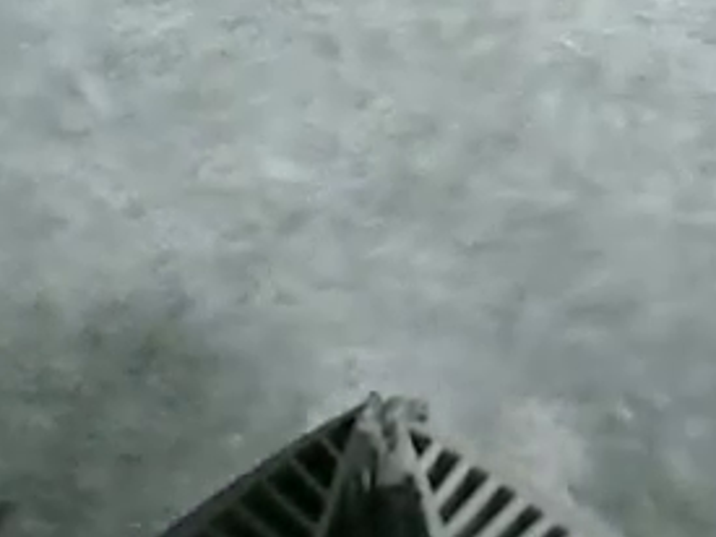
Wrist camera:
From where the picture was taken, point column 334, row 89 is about 248 millimeters away.
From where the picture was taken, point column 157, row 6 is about 263 millimeters away.
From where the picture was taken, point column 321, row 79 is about 250 millimeters away.
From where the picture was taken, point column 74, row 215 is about 240 millimeters away.
